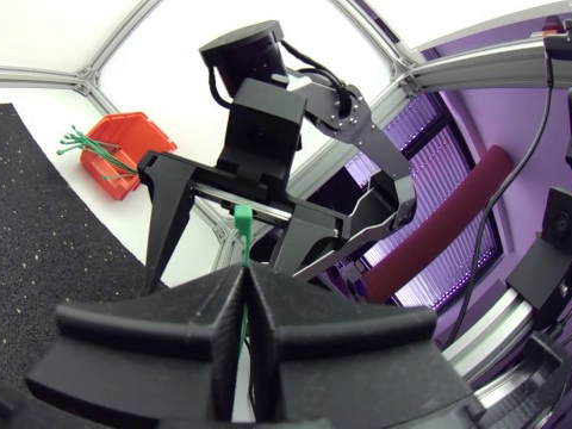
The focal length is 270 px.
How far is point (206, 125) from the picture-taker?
2.388 feet

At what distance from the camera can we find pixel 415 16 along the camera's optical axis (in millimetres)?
473

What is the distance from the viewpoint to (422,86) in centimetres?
65.4

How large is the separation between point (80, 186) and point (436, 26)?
2.799ft

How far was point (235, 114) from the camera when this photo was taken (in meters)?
0.150

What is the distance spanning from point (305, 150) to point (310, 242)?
2.068 ft

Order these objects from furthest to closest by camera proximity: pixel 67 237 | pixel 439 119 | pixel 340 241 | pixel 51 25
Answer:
pixel 439 119
pixel 51 25
pixel 67 237
pixel 340 241

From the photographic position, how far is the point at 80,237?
332 millimetres

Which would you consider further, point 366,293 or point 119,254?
point 366,293

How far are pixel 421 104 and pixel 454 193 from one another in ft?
3.219

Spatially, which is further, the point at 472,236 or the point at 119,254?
the point at 472,236

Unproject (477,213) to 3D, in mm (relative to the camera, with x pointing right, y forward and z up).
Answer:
(1806, 2073, -34)

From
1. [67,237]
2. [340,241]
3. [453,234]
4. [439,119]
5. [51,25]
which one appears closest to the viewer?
[340,241]

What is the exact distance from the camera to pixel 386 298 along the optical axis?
7.287 ft

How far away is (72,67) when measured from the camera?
20.81 inches

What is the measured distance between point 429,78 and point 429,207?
95.83 inches

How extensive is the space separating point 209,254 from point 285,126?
587mm

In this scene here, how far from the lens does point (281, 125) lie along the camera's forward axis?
0.494ft

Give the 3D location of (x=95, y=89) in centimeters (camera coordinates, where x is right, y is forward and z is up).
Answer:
(-58.1, 62.1, 38.6)

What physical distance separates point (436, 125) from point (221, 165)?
110.75 inches

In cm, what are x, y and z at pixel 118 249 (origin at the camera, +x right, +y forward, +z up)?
(-28.3, 39.6, -6.6)

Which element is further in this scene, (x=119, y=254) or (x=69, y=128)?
(x=69, y=128)

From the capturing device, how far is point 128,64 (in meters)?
0.634
